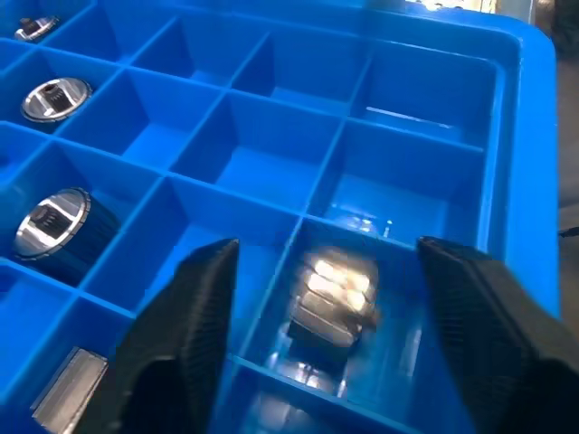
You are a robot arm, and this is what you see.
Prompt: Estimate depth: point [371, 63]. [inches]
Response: Its depth is about 6.6 in.

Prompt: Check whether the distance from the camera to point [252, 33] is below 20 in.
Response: yes

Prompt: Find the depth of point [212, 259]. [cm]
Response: Around 8.3 cm.

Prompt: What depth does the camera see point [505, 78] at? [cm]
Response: That's 14.4 cm.

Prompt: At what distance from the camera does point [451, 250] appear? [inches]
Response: Close to 3.4 in.

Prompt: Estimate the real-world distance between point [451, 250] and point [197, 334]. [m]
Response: Close to 0.062 m.

